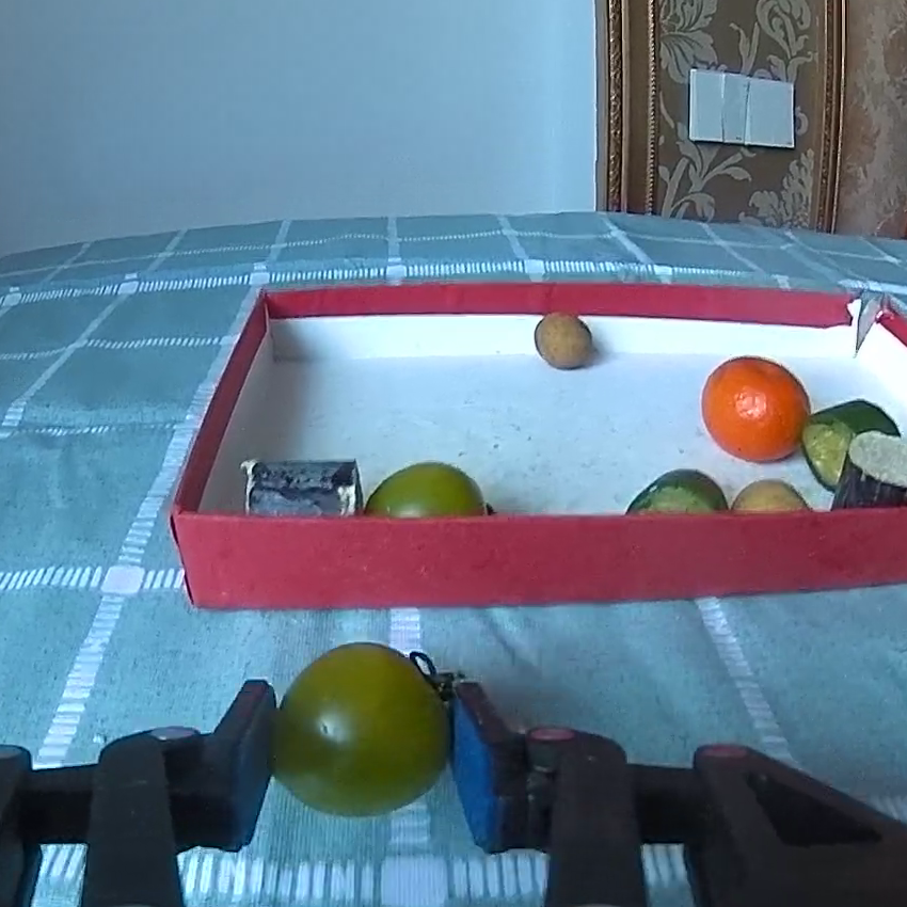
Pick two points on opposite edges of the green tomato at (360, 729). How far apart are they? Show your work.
Real size ≈ 3.3 cm
Endpoints: (360, 642), (360, 815)
Size in the image = 815 − 642 = 173 px
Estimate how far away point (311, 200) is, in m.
0.830
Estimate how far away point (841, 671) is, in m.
0.188
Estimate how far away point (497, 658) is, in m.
0.205
